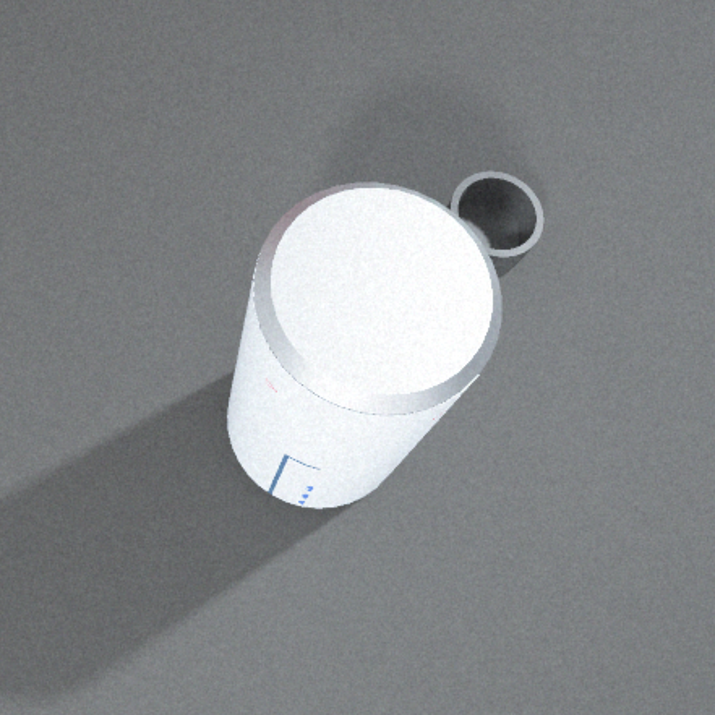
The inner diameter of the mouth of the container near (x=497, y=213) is 3.1cm.
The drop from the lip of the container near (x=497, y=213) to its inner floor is 1.8cm.
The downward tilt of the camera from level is 67°.
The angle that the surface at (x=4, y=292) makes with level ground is 0°.
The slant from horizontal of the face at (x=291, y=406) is 90°.
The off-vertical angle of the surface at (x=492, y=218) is 90°.
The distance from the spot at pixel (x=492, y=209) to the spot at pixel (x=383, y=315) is 17.0cm.
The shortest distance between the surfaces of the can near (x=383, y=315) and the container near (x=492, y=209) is 5.4cm.
